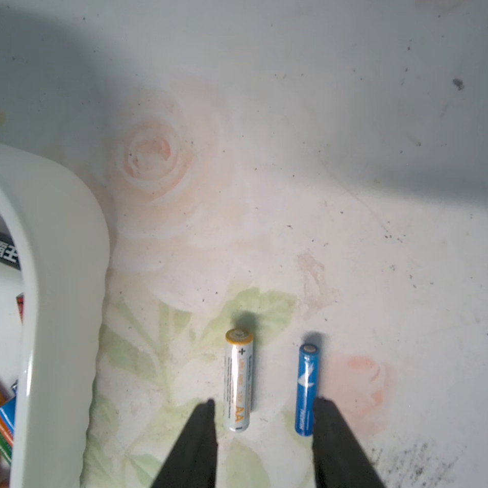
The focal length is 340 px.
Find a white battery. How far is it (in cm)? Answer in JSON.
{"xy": [239, 380], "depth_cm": 17.4}
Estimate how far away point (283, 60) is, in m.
0.159
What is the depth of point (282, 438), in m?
0.189
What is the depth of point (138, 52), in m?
0.170
